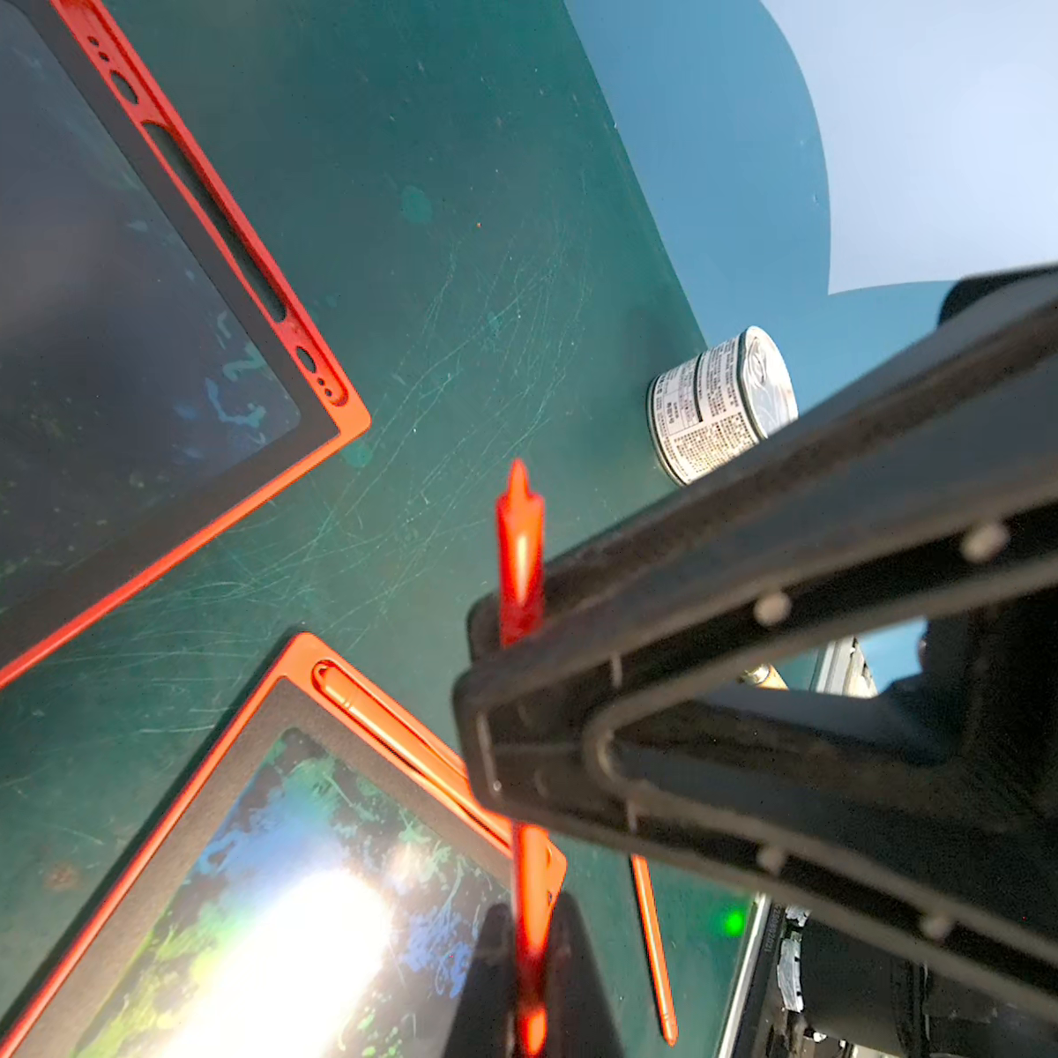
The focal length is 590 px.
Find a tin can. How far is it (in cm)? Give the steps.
Location: (723, 398)
Endpoints: (653, 440), (786, 369)
Size in pixels = √((786 − 653)² + (440 − 369)²) = 151 px
Actual size ≈ 8.9 cm
Depth = focal length × actual size ÷ size in pixels = 590 × 8.9 ÷ 151 = 34.8 cm
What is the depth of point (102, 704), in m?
0.14
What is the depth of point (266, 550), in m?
0.18
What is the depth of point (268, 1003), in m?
0.16
